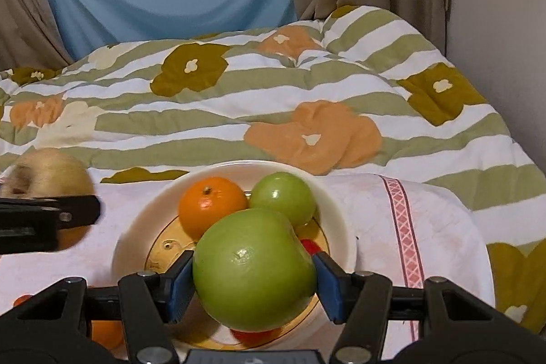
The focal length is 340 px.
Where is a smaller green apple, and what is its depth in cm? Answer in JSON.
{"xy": [284, 196], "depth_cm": 26.7}
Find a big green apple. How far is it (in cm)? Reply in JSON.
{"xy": [254, 268], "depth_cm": 11.2}
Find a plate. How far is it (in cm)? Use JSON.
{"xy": [139, 225], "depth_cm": 30.1}
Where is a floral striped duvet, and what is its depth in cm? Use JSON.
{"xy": [248, 98], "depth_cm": 79.7}
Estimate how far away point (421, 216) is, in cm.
28.5
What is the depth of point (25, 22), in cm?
119.9
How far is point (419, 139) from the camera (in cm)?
61.7
